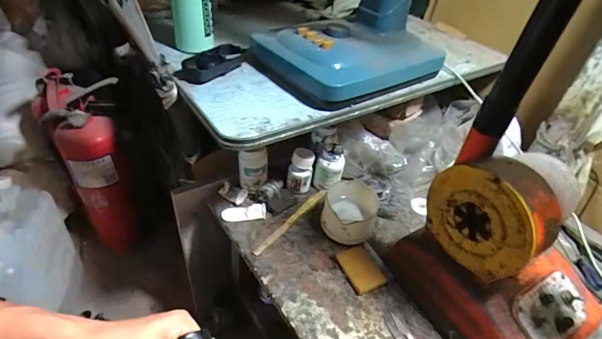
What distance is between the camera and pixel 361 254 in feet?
1.801

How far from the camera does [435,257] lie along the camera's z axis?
1.549 feet

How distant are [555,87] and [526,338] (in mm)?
528

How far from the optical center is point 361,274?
525 mm

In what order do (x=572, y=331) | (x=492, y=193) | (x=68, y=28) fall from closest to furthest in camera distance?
(x=492, y=193), (x=572, y=331), (x=68, y=28)

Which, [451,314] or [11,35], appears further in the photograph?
[11,35]

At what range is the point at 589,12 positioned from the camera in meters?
0.586

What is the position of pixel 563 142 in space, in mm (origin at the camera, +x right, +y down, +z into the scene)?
(460, -47, 612)

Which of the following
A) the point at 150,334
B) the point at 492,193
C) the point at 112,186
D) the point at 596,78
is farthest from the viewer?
the point at 112,186

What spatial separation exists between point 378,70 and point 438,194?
0.211m

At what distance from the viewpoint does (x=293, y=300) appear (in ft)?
1.603

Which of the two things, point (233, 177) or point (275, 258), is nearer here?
point (275, 258)

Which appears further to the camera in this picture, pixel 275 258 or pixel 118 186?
pixel 118 186

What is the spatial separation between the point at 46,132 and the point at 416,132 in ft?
2.721

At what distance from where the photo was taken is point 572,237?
60.7cm

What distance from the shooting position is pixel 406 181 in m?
0.684

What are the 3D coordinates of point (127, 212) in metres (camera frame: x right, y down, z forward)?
(-0.425, 0.106, 0.854)

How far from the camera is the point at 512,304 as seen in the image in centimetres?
41.7

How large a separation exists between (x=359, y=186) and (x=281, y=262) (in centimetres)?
18.5

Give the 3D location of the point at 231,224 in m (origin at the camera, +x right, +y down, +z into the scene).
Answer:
(-0.116, 0.092, 0.576)

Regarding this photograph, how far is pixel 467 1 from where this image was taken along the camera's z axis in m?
0.866

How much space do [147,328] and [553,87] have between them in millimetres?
815

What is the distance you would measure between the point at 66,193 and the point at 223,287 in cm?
55.4
